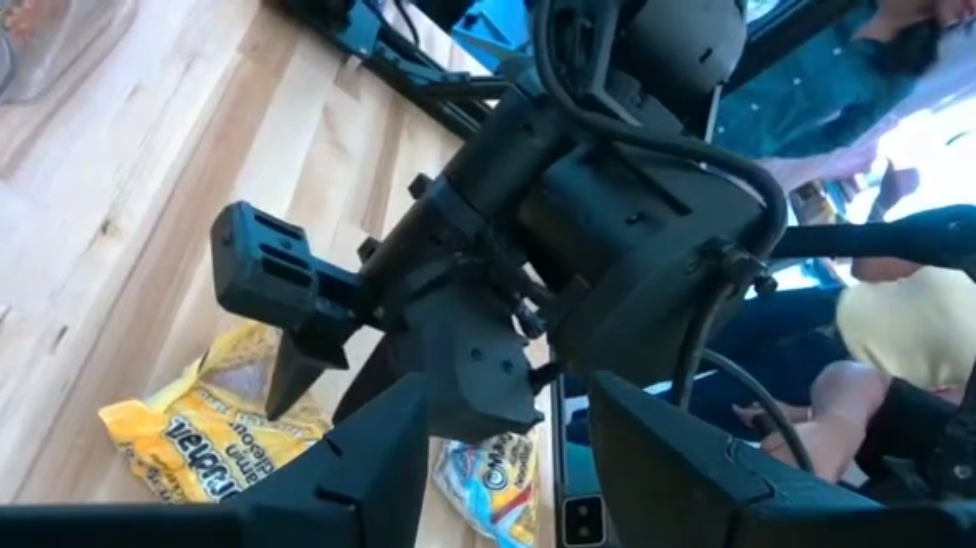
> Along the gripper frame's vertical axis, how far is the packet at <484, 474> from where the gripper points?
20.7 centimetres down.
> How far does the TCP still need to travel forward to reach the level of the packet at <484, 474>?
24.6 centimetres.
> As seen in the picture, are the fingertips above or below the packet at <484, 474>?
Above.
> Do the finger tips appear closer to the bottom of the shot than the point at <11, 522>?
No.
